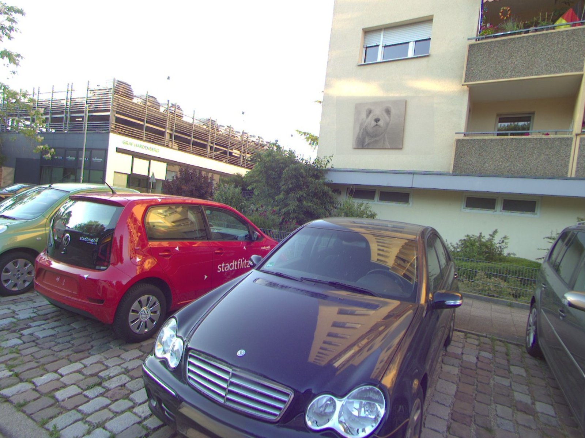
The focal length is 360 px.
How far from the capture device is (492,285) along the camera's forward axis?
7.45 m

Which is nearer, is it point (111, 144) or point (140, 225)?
point (140, 225)

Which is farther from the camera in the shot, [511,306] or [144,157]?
[144,157]

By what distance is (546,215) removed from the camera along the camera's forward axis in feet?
34.0

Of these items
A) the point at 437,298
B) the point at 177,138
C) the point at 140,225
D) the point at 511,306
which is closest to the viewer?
the point at 437,298

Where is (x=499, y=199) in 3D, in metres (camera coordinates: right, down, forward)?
(6.12, -0.54, 11.01)

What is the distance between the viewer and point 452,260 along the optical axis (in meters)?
4.46

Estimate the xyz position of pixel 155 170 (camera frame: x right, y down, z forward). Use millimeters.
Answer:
(-11897, -4077, 30963)

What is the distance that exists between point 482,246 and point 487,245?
0.46ft

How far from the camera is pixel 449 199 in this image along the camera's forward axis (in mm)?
11668

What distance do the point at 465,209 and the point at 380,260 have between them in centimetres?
805

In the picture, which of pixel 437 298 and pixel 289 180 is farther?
pixel 289 180

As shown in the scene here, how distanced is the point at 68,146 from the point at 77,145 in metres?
1.27

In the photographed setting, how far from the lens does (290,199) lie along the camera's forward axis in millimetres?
12281

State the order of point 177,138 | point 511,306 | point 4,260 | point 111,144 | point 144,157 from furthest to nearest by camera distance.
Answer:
point 177,138 > point 144,157 > point 111,144 > point 511,306 > point 4,260

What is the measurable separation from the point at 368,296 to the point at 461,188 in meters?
7.52

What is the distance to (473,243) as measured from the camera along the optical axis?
9263mm

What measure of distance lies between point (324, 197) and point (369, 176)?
1638 millimetres

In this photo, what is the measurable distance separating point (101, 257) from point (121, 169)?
1092 inches

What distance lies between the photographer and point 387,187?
1259cm

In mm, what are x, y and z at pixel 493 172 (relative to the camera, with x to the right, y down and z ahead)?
(5751, -1286, 10669)

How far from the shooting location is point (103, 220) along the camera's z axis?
11.7ft

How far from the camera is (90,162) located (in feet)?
91.9
